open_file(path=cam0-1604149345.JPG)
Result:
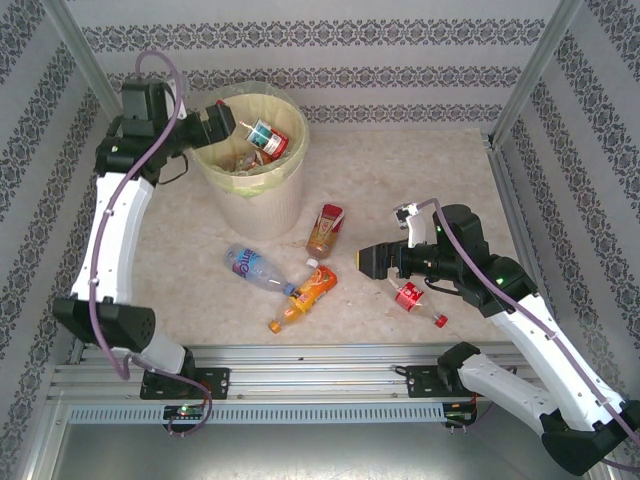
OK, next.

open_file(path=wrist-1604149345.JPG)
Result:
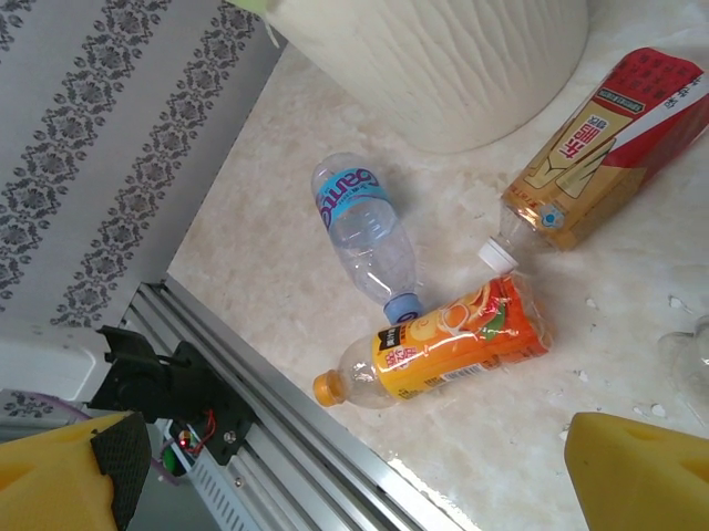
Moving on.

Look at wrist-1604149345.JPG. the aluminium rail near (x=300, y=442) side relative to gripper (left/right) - Left.
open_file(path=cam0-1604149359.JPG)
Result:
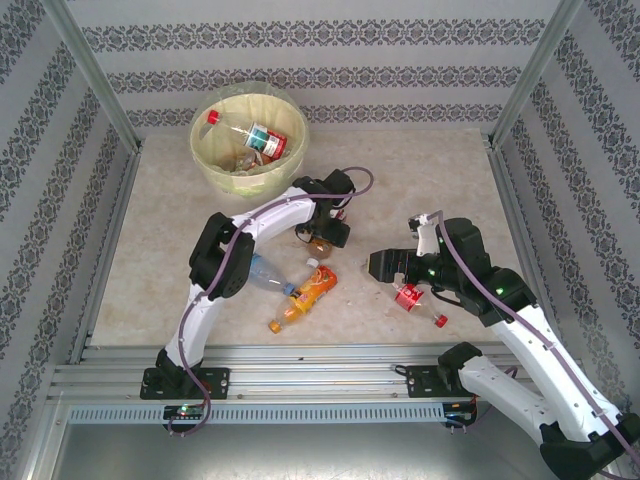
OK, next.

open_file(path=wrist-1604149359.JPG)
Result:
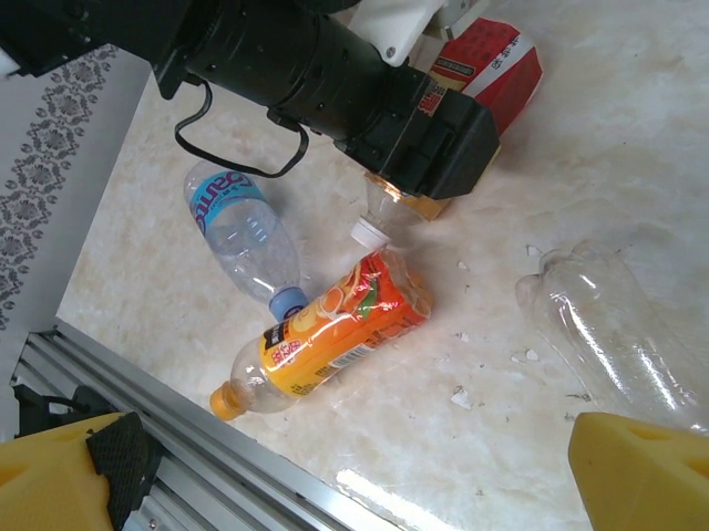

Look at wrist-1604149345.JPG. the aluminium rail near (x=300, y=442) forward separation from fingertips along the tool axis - 10.2 in.
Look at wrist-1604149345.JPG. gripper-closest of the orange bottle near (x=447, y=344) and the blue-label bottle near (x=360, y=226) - The orange bottle.
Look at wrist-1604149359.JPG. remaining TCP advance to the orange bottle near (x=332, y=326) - 7.5 in.
